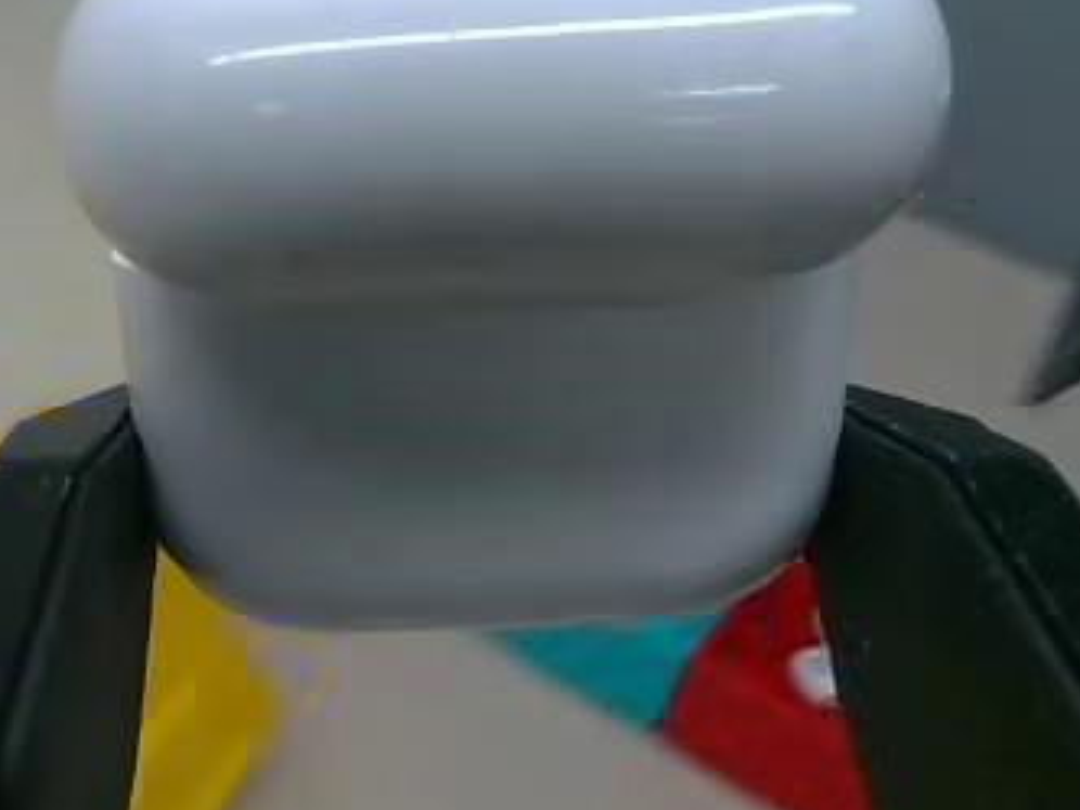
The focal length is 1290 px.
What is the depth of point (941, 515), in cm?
7.7
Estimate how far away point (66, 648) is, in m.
0.069
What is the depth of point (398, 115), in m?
0.068
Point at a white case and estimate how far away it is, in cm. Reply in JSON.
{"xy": [499, 258], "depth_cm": 7.2}
